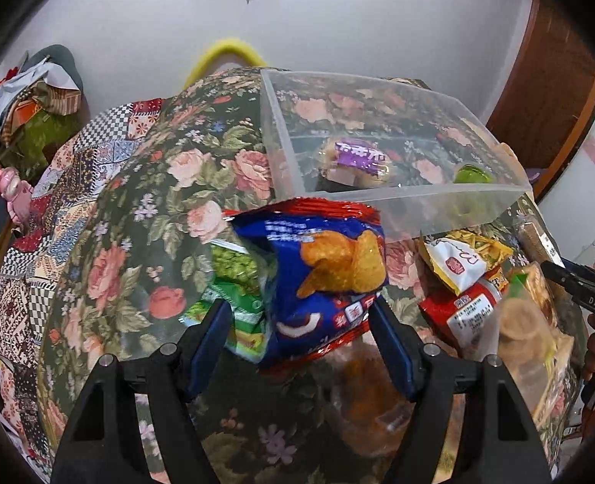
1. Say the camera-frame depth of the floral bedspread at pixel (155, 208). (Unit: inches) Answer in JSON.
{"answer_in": 7}
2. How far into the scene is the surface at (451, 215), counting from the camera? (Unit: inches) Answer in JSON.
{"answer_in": 6}
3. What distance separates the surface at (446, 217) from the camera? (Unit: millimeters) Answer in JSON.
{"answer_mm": 152}
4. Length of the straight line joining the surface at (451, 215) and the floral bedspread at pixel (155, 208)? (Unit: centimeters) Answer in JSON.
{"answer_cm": 24}
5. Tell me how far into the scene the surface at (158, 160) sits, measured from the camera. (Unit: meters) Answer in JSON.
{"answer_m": 0.20}
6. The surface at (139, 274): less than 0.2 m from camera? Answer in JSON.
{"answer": true}
